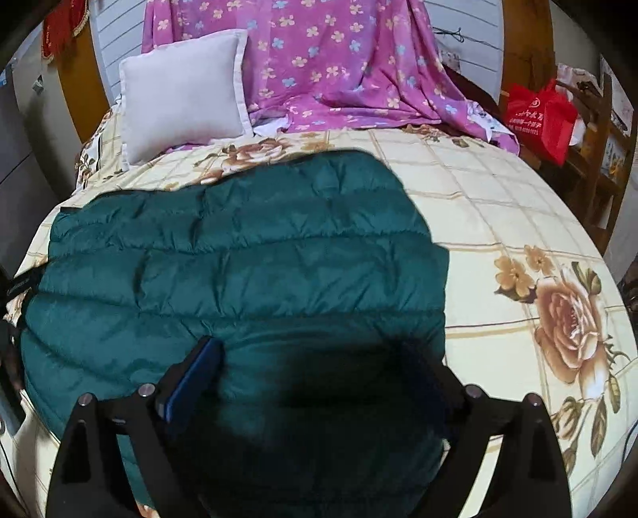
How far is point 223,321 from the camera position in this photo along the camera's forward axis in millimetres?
113

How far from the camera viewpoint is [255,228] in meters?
0.142

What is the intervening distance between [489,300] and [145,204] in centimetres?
32.8

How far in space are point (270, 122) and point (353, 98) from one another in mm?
262

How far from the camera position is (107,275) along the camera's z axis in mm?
117

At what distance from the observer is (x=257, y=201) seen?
0.538 feet

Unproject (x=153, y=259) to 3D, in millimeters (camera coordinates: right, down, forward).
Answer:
(-96, -8, 130)

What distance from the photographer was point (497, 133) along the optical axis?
482 millimetres

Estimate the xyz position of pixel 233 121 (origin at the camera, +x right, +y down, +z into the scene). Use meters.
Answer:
(-0.203, -0.410, 0.551)

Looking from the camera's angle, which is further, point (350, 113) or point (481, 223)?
point (350, 113)

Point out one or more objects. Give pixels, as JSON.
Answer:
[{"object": "red bag", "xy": [542, 120]}]

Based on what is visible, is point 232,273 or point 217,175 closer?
point 232,273

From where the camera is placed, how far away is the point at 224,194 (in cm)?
17.9

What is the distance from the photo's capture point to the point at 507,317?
16.4 cm

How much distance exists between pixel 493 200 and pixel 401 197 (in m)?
0.244

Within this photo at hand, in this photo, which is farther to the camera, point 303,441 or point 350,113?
point 350,113

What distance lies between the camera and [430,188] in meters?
0.292

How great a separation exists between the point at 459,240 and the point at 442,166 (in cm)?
18.6
